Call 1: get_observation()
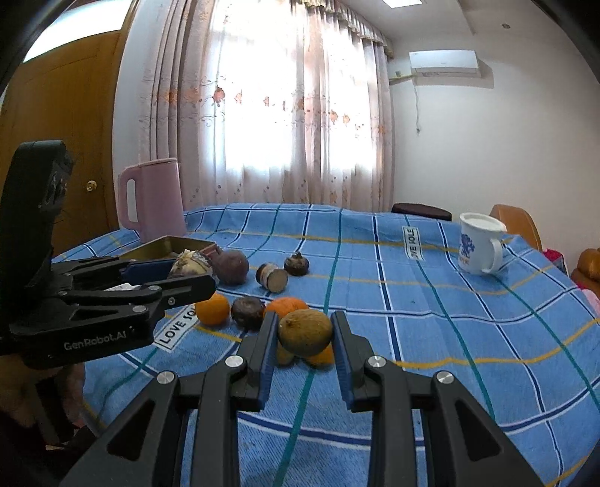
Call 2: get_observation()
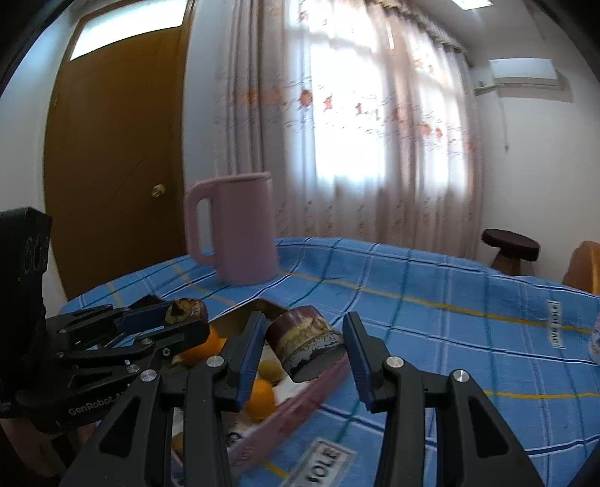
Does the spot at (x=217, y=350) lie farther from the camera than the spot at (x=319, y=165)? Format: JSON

{"result": false}

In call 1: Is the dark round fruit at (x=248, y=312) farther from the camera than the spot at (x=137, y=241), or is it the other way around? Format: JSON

{"result": "spot at (x=137, y=241)"}

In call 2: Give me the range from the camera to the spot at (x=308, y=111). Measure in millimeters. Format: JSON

{"result_mm": 963}

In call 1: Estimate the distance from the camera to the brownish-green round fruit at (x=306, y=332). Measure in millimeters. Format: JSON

{"result_mm": 101}

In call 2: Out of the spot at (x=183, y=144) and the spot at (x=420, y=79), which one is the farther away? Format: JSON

{"result": "spot at (x=420, y=79)"}

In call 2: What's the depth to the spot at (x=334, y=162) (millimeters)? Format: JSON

{"result_mm": 1152}

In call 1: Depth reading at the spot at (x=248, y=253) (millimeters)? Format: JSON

{"result_mm": 431}

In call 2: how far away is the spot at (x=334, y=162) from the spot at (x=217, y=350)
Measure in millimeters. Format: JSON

{"result_mm": 1151}

